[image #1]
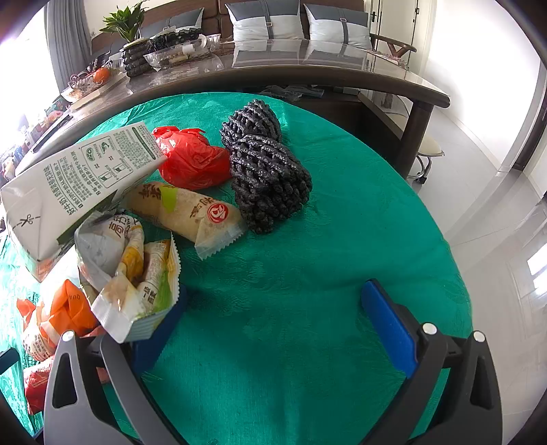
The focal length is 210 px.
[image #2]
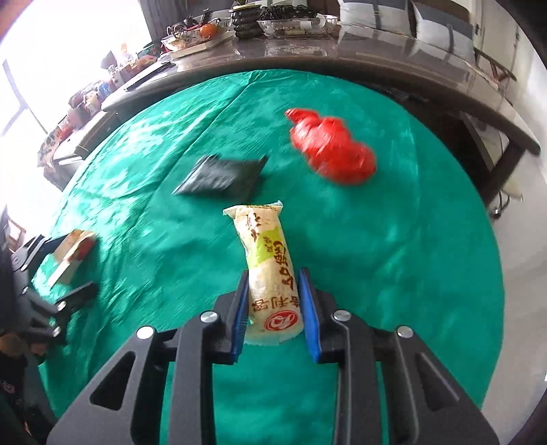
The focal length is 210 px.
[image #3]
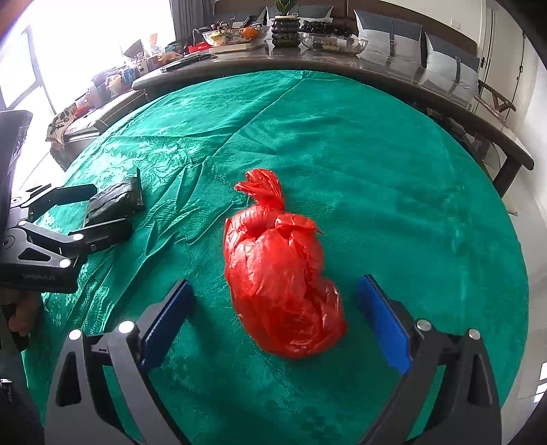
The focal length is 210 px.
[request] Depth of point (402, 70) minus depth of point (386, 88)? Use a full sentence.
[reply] The depth gap between point (386, 88) and the farther point (402, 70) is 810 mm.
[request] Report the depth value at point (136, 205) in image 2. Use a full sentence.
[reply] Point (136, 205) in image 2 appears at a camera distance of 189 mm.
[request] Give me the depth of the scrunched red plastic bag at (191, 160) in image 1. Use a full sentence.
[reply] From where the picture was taken, the scrunched red plastic bag at (191, 160) in image 1 is about 135 mm away.
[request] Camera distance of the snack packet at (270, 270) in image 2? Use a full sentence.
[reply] The distance from the camera to the snack packet at (270, 270) in image 2 is 103 mm.
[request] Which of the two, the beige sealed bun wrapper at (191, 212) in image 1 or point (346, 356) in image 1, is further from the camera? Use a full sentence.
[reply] Comparing the beige sealed bun wrapper at (191, 212) in image 1 with point (346, 356) in image 1, the object at greater depth is the beige sealed bun wrapper at (191, 212) in image 1.
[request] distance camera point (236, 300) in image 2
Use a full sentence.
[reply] The estimated depth of point (236, 300) in image 2 from the camera is 86 mm.
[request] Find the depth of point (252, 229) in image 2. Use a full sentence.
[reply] The camera is separated from point (252, 229) in image 2 by 119 mm.
